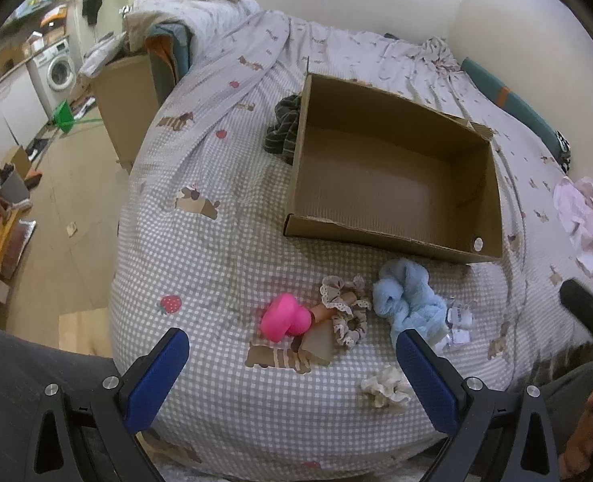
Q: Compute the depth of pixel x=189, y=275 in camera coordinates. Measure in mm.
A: 251 mm.
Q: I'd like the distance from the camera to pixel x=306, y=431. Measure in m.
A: 0.176 m.
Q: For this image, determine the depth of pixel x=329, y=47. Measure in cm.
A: 76.0 cm.
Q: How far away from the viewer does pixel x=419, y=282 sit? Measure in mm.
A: 230 mm.
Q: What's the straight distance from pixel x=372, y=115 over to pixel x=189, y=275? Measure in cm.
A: 30.7 cm.
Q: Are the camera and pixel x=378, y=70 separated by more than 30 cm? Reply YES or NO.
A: YES.
